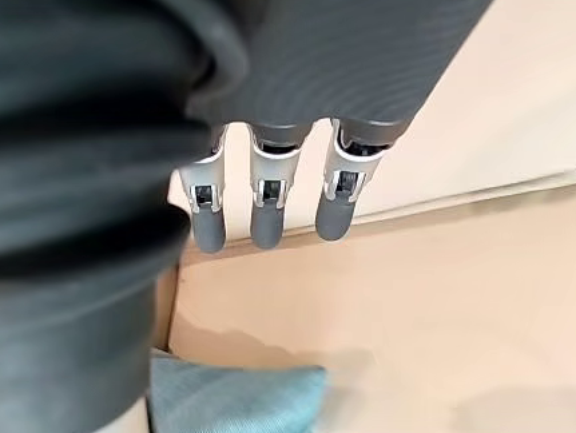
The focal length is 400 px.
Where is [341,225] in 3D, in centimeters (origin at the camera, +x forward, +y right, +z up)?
(17.3, 2.2, -0.4)

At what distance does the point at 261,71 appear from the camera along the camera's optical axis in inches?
2.78

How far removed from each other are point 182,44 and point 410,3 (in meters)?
0.032

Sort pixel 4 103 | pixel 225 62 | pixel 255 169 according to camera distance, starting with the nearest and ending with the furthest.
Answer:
pixel 4 103 < pixel 225 62 < pixel 255 169

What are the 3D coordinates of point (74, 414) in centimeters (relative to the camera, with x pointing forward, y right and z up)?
(5.5, -3.2, -3.0)

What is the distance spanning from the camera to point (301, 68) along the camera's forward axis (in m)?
0.072

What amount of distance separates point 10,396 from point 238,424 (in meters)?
0.250

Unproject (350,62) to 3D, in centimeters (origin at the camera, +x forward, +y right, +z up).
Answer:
(7.2, 1.0, 2.5)

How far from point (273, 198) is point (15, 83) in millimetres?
133

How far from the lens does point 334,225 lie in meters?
0.173

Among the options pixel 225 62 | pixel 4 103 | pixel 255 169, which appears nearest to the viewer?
pixel 4 103

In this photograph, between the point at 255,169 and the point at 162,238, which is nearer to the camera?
the point at 162,238

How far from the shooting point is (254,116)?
3.18 inches

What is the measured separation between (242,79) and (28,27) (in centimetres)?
3.7

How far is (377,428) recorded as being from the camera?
25.7 centimetres

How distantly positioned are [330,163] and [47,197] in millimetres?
105

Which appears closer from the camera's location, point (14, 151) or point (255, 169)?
point (14, 151)

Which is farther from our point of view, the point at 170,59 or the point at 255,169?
the point at 255,169

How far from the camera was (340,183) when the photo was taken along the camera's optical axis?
0.486 ft

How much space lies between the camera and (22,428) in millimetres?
52

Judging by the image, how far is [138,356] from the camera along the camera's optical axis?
6.1 centimetres

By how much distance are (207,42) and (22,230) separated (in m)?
0.034

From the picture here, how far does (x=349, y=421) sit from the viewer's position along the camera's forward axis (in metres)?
0.270
